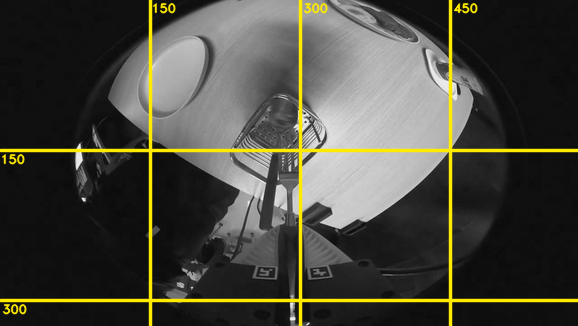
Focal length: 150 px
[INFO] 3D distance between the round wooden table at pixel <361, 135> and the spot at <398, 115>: 9.0 cm
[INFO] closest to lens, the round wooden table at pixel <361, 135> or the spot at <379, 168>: the round wooden table at pixel <361, 135>
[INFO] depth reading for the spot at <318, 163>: 27.6 cm
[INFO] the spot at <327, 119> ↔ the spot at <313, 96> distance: 4.9 cm
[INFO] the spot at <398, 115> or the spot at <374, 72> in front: the spot at <374, 72>
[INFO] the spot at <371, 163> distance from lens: 26.8 cm
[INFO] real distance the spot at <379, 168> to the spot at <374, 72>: 21.5 cm
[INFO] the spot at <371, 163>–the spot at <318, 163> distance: 11.0 cm
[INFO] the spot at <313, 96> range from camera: 20.0 cm
